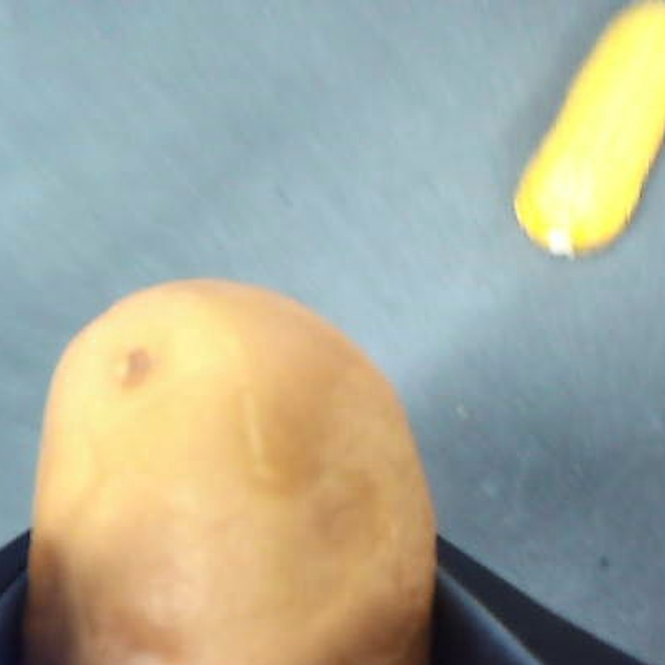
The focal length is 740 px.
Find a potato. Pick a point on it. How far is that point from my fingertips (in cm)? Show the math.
Where the fingertips would meet: at (239, 535), depth ~ 13.4 cm
Potato: at (232, 550), depth ~ 8.2 cm
Ahead = object depth - fingertip depth = 8.2 - 13.4 = -5.2 cm
Right of the fingertips ~ -0.1 cm
Down from the fingertips ~ -0.8 cm
Distance = sqrt(ahead**2 + right**2 + down**2) = sqrt((-5.2)**2 + (-0.1)**2 + (-0.8)**2) = 5.3 cm
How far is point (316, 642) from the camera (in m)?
0.083
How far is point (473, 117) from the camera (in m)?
0.364
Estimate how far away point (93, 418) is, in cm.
9.3
